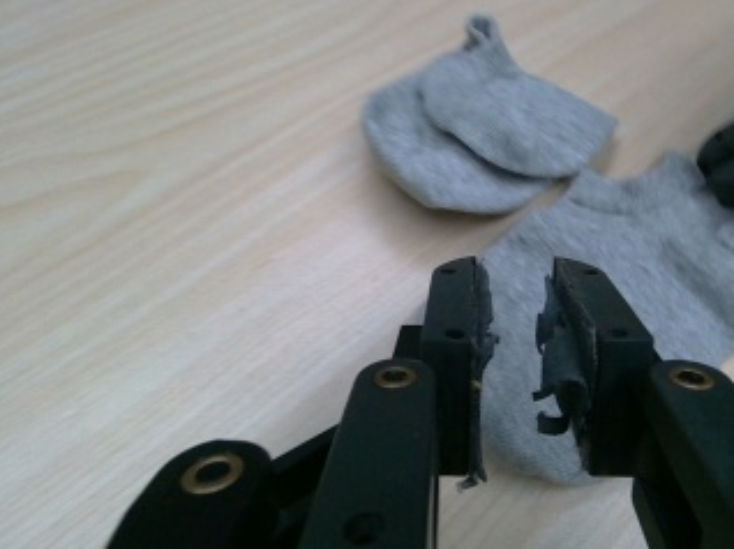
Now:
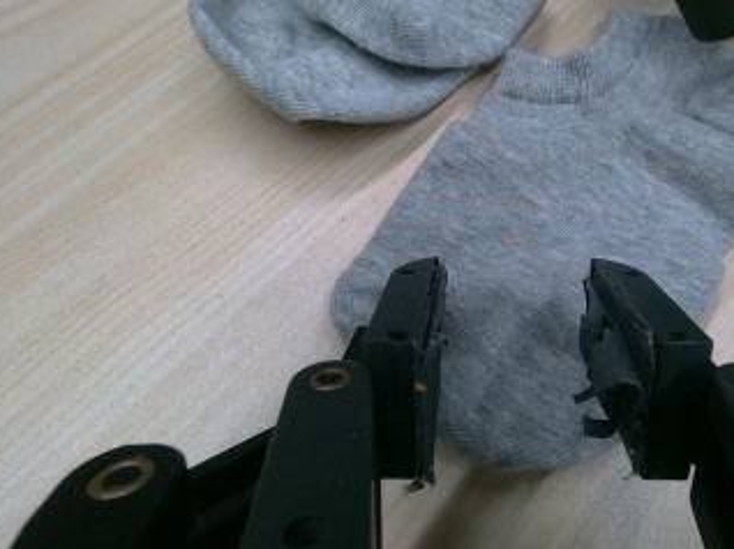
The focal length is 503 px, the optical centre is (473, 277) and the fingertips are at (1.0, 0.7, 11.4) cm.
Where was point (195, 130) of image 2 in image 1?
[345, 201]
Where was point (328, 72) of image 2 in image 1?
[450, 170]
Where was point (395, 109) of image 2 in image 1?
[500, 203]
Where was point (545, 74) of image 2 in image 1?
[606, 191]
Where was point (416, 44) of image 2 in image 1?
[521, 158]
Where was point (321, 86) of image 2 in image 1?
[443, 180]
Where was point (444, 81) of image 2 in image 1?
[537, 187]
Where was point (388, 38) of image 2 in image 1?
[500, 150]
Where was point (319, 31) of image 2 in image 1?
[443, 137]
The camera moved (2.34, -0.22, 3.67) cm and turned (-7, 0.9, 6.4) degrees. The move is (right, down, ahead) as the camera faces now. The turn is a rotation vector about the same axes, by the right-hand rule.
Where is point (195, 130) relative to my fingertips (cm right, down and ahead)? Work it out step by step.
In image 1: (345, 201)
Lens distortion: small
With the camera's turn undone = (345, 201) rotated by (7, -0.9, -6.4) degrees = (322, 152)
Parallax in x = 322 - 195 = 127 px
Pixels from centre = 322 - 473 = -151 px
Depth = (focal length · move right - pixels from centre · move ahead) / parallax = (503 · 2.34 - (-151) · 3.67) / 127 = (1177.02 - (-554.17)) / 127 = 1731.19 / 127 = 13.6 cm
Right of the camera = (x - centre x) · depth / focal length = (195 - 473) · 13.6 / 503 = -7.5 cm
Down from the camera = (y - centre y) · depth / focal length = (130 - 277) · 13.6 / 503 = -4.0 cm
From the fingertips = (right, down, depth) - fingertips = (-7.5, -4.0, 13.6) - (1.0, 0.7, 11.4) = (-8.5, -4.7, 2.2) cm
Between the fingers? no
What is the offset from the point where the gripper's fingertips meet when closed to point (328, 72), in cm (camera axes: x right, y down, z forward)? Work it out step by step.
In image 1: (450, 170)
Lens distortion: small
With the camera's turn undone = (450, 170) rotated by (7, -0.9, -6.4) degrees = (425, 108)
Parallax in x = 425 - 328 = 97 px
Pixels from centre = 425 - 473 = -48 px
Depth = (focal length · move right - pixels from centre · move ahead) / parallax = (503 · 2.34 - (-48) · 3.67) / 97 = (1177.02 - (-176.16)) / 97 = 1353.18 / 97 = 14.0 cm
Right of the camera = (x - centre x) · depth / focal length = (328 - 473) · 14.0 / 503 = -4.0 cm
Down from the camera = (y - centre y) · depth / focal length = (72 - 277) · 14.0 / 503 = -5.7 cm
From the fingertips = (right, down, depth) - fingertips = (-4.0, -5.7, 14.0) - (1.0, 0.7, 11.4) = (-5.0, -6.4, 2.6) cm
Between the fingers? no
